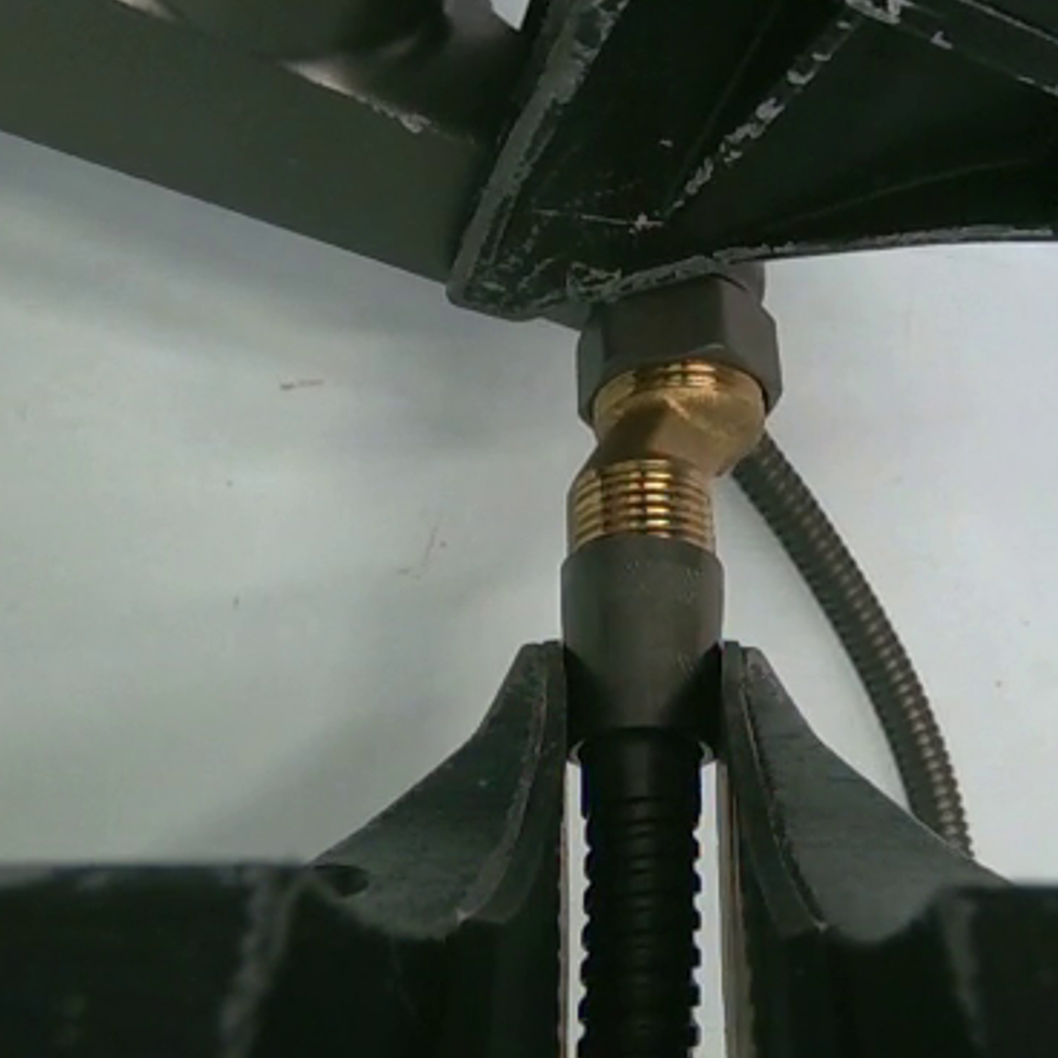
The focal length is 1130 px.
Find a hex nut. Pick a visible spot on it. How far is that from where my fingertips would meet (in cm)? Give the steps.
Where the fingertips would meet: at (650, 669), depth ~ 14.9 cm
Hex nut: at (708, 317), depth ~ 15.8 cm
Ahead = object depth - fingertip depth = 15.8 - 14.9 = 0.9 cm
Right of the fingertips ~ 0.8 cm
Down from the fingertips ~ -4.8 cm
Distance = sqrt(ahead**2 + right**2 + down**2) = sqrt(0.9**2 + 0.8**2 + (-4.8)**2) = 4.9 cm
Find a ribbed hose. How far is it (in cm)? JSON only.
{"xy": [771, 484], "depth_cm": 29.7}
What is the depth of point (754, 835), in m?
0.09
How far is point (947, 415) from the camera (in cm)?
40.1
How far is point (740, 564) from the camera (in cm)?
29.3
